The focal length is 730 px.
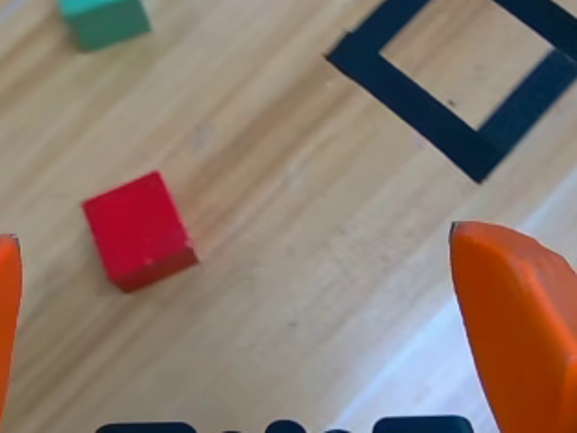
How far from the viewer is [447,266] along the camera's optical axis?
1.178 feet

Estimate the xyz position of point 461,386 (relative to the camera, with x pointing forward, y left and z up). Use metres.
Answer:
(0.344, -0.078, -0.078)

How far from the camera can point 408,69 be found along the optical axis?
0.386 m

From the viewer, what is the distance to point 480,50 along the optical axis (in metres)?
0.388

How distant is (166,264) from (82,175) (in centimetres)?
7.8

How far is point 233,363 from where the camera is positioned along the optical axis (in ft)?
1.138

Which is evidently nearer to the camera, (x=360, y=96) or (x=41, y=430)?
(x=41, y=430)

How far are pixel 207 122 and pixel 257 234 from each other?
6.6 centimetres

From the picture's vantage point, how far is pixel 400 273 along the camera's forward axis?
35.8 cm

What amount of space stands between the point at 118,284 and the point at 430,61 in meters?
0.196

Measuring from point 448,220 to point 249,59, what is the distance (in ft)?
0.432

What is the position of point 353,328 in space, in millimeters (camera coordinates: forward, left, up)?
(351, -30, -53)

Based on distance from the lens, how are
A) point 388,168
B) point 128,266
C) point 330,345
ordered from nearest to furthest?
point 128,266
point 330,345
point 388,168

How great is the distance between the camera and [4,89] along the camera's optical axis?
38.5 cm

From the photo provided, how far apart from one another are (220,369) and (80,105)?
159 mm

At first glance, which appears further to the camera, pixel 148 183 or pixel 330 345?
pixel 330 345

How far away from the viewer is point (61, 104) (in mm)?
382

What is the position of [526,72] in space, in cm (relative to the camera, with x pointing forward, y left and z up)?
(38.4, -11.9, 7.3)

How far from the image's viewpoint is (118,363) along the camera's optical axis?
347mm

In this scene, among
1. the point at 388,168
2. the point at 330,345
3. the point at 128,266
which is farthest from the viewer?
the point at 388,168

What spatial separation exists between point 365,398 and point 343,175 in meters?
0.109

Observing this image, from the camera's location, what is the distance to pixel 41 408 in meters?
0.341

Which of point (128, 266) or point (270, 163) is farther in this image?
point (270, 163)
